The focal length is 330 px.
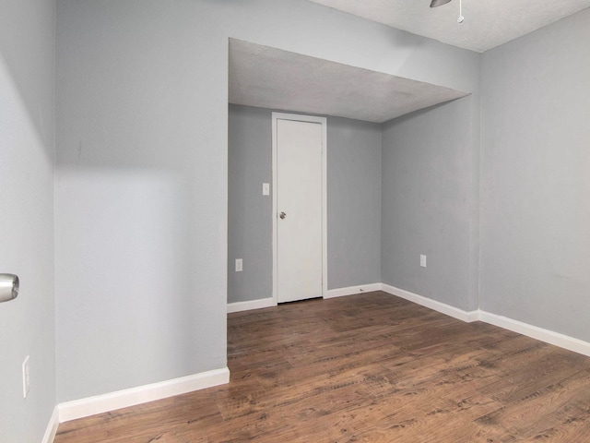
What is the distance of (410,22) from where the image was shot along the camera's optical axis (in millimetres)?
2270

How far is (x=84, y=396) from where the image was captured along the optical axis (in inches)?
61.6

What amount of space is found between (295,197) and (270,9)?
1777 millimetres

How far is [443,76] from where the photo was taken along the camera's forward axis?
2592 millimetres

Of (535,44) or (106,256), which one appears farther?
(535,44)

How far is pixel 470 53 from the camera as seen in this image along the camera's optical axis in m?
2.74

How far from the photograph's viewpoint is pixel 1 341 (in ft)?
3.04

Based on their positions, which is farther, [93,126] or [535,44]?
[535,44]

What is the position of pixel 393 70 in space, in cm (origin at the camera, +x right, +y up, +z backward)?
(71, 109, -236)

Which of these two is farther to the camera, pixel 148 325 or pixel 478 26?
pixel 478 26

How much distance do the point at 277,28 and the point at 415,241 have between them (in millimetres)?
2408

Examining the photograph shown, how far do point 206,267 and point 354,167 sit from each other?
7.91 feet

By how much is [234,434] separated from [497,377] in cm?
152

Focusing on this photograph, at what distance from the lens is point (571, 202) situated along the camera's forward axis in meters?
2.23

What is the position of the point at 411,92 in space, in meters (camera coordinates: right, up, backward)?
(0.98, 1.08, -2.73)

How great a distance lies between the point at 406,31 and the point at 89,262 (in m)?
2.53

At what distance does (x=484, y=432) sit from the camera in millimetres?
1440

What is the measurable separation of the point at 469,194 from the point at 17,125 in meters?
2.99

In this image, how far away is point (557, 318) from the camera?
2.34 m

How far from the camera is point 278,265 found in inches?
131

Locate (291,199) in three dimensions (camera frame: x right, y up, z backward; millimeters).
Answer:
(-33, 225, -3379)
